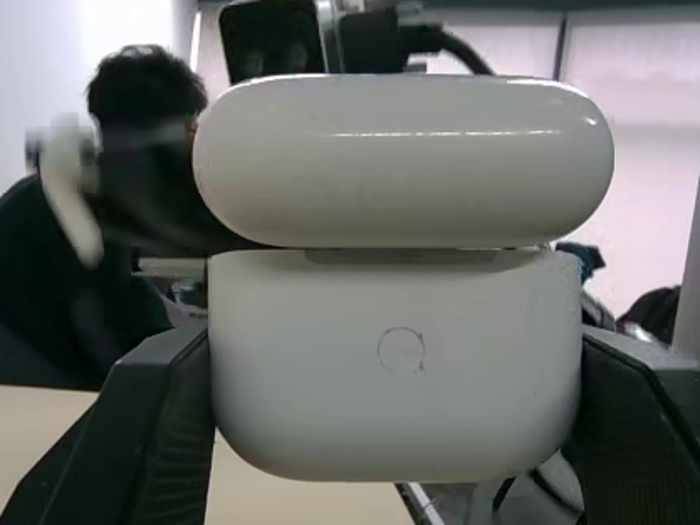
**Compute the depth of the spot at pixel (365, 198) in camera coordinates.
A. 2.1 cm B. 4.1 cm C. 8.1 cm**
C. 8.1 cm

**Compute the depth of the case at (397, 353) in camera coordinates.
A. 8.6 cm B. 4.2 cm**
A. 8.6 cm

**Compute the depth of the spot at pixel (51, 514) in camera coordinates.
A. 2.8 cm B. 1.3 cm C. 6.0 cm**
C. 6.0 cm

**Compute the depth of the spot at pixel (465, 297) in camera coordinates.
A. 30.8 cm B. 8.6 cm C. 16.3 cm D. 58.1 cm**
B. 8.6 cm

